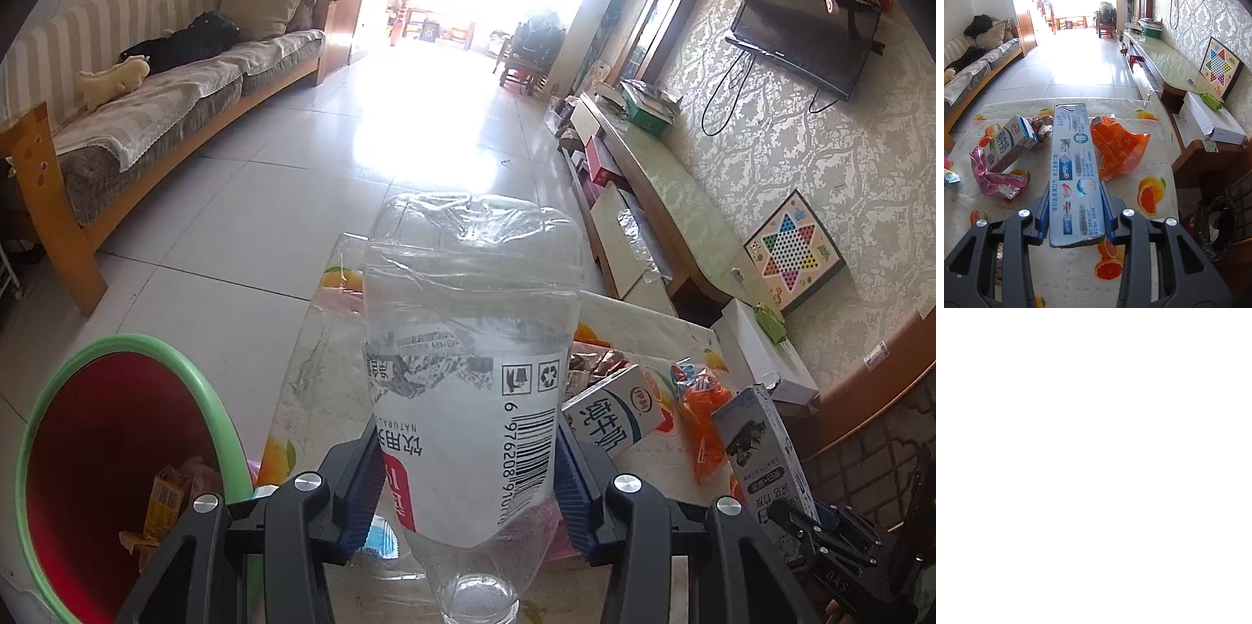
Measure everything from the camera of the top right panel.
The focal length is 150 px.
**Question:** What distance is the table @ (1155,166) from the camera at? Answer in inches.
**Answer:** About 9.7 inches.

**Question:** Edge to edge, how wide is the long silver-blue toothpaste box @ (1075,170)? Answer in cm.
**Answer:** About 3.5 centimetres.

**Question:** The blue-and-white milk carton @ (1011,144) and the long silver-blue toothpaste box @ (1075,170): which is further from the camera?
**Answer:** The blue-and-white milk carton.

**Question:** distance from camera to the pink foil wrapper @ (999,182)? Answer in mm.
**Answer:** About 227 millimetres.

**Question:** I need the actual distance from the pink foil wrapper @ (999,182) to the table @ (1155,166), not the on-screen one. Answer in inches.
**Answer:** About 11.3 inches.

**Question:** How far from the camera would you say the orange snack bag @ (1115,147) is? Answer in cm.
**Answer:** About 23.6 centimetres.

